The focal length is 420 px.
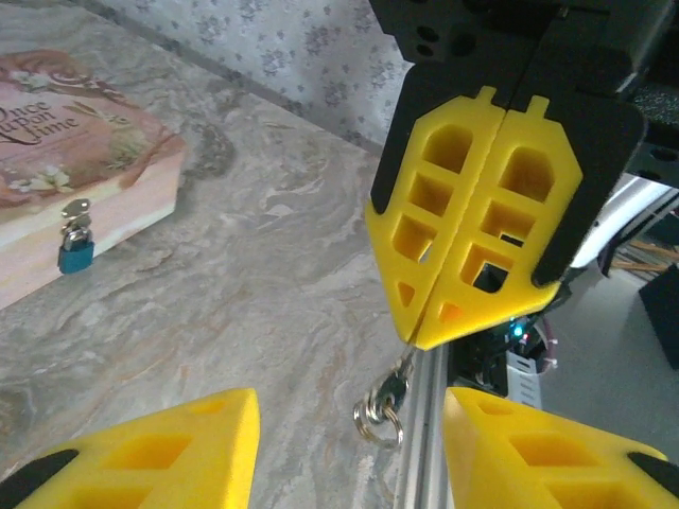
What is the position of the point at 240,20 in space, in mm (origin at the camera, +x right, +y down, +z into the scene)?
(-168, -377, 664)

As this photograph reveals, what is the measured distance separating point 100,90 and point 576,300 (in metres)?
0.67

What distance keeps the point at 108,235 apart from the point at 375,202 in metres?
0.34

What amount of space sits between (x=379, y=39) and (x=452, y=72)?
611mm

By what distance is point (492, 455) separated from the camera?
0.209 ft

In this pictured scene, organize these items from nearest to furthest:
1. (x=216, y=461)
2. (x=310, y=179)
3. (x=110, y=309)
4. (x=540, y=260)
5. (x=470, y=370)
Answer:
(x=216, y=461) → (x=540, y=260) → (x=110, y=309) → (x=470, y=370) → (x=310, y=179)

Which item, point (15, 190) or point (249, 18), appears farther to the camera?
point (249, 18)

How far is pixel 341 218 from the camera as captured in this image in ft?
1.78

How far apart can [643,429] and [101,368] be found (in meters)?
0.59

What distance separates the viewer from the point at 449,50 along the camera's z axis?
9.6 centimetres

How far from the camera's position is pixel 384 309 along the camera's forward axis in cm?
46.7

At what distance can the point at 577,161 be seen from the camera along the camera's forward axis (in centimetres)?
8.3

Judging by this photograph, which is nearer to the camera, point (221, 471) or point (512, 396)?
point (221, 471)

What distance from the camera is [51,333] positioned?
317 millimetres

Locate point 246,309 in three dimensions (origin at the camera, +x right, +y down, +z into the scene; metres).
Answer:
(-0.094, 0.052, 0.399)

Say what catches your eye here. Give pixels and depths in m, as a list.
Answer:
- box (64, 159): 0.323 m
- padlock (74, 253): 0.329 m

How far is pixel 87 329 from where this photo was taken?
12.96 inches

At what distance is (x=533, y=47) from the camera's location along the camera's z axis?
88 millimetres
